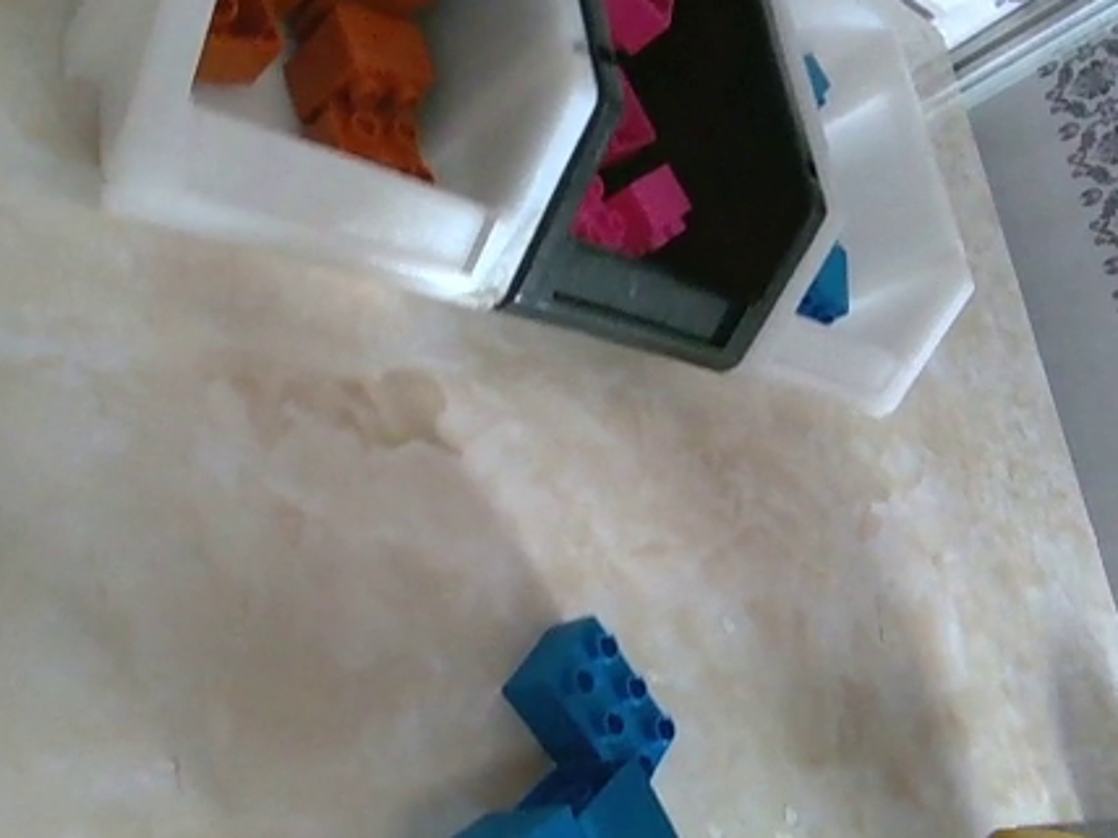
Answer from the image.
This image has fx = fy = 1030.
Robot gripper fingers open to 6 centimeters: is the orange-brown lego brick seen at x=367, y=56 narrow enough to fit between them?
Answer:
yes
Which way sideways should the orange-brown lego brick seen at x=367, y=56 move so that it sits halfway across the photo horizontally?
Answer:
right
